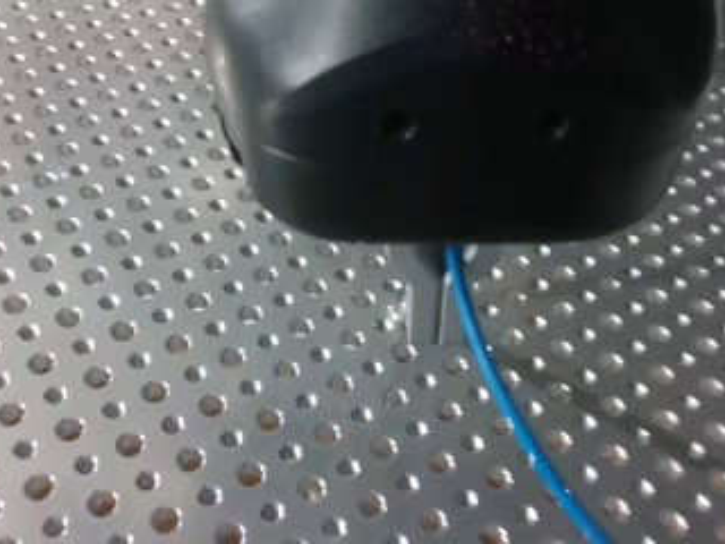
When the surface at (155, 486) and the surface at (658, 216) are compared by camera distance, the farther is the surface at (658, 216).
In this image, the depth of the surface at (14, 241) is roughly 27 cm.
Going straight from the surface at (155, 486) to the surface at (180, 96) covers 20 cm.
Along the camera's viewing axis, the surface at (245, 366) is 25 cm out.
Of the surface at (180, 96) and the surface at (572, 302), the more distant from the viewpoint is the surface at (180, 96).
